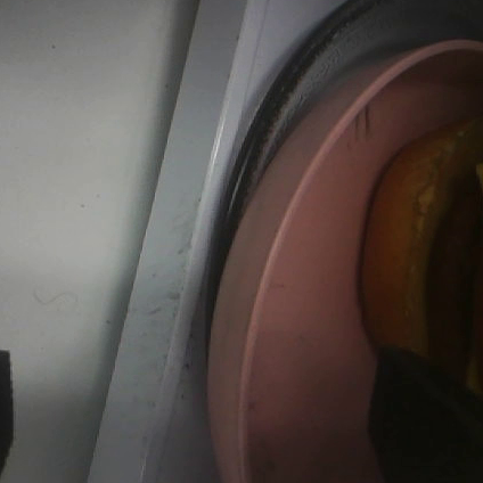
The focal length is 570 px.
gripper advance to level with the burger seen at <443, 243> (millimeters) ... 88
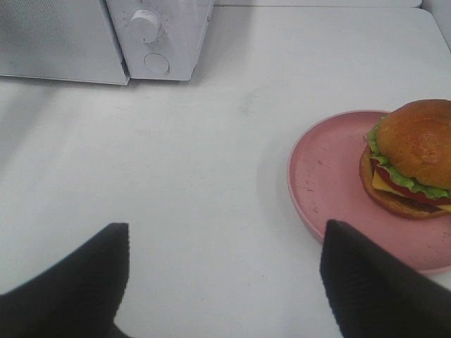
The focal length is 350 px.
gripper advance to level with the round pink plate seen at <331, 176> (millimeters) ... 276
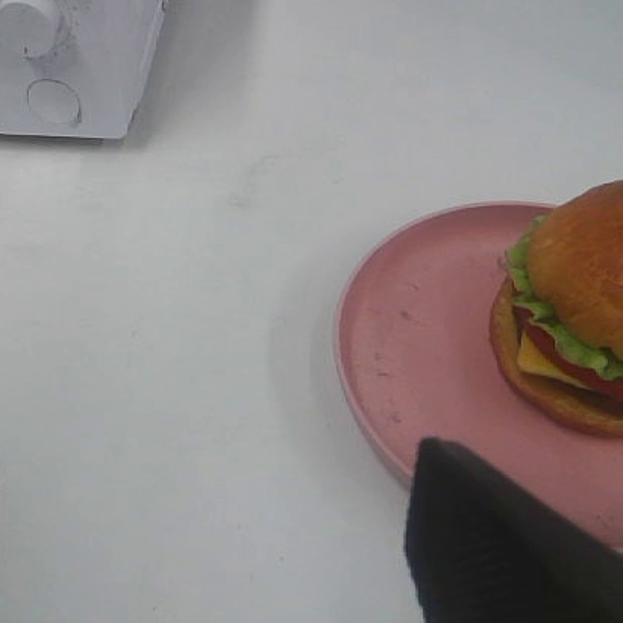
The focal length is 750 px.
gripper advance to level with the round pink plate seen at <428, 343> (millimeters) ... 276
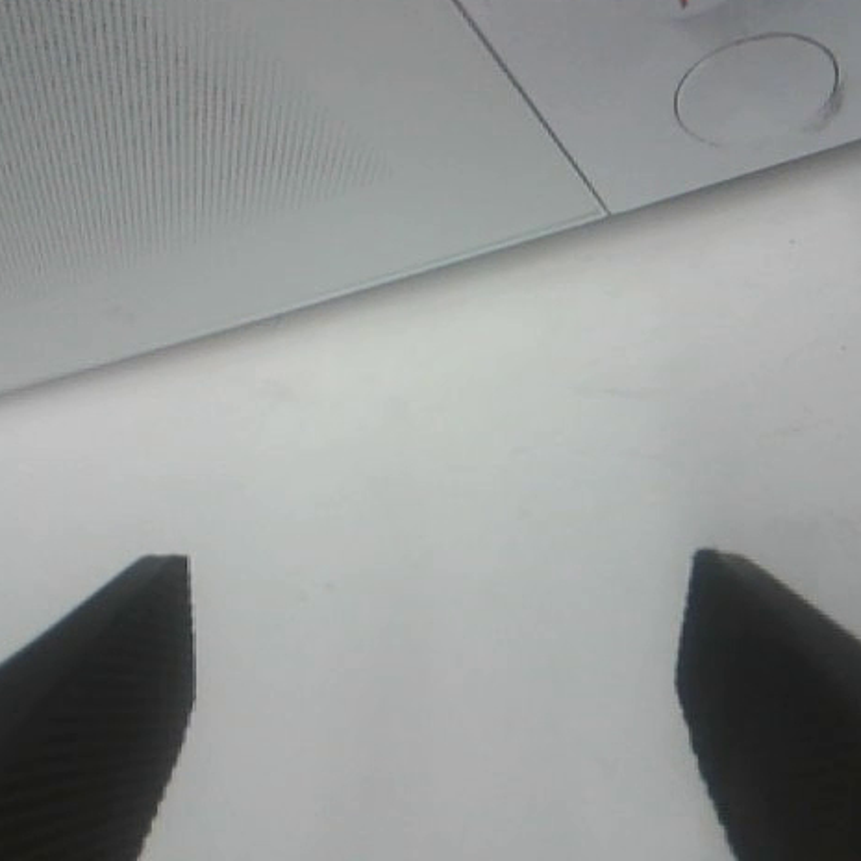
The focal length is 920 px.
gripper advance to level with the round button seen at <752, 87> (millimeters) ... 103
